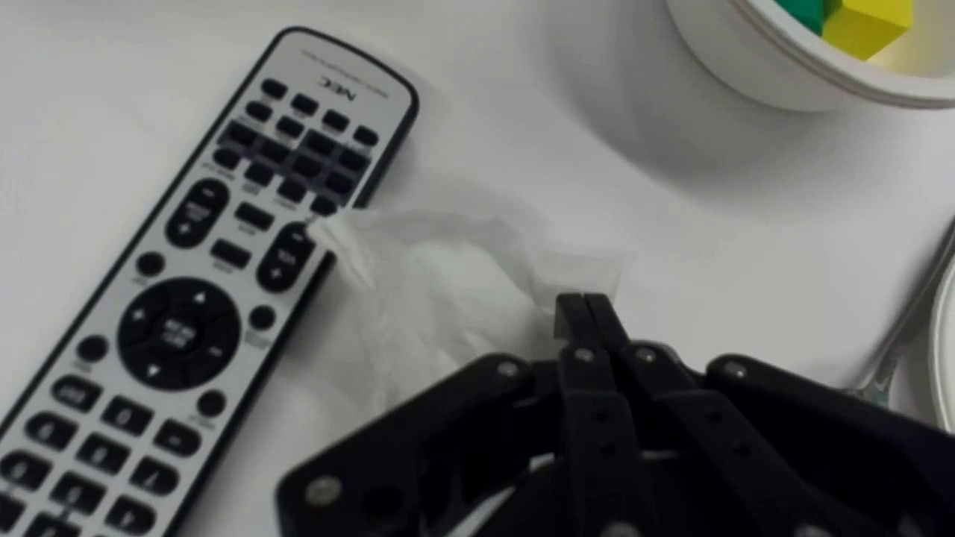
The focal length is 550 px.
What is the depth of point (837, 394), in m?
0.11
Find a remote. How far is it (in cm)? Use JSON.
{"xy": [121, 424], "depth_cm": 13.8}
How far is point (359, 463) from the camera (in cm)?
9.2
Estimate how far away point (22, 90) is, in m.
0.17
